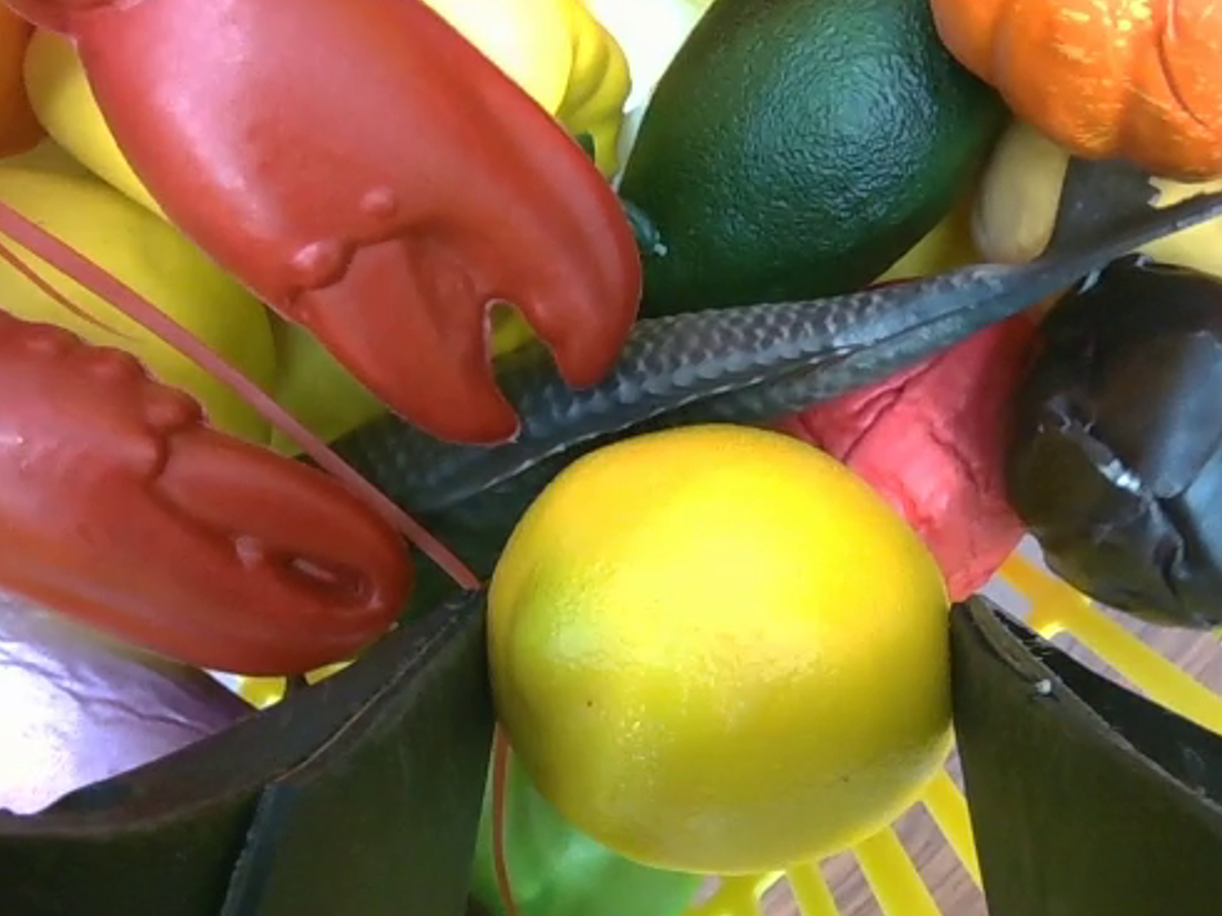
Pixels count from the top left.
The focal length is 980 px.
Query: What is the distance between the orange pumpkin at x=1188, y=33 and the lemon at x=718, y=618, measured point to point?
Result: 9.1 cm
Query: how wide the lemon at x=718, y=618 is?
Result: 5.9 cm
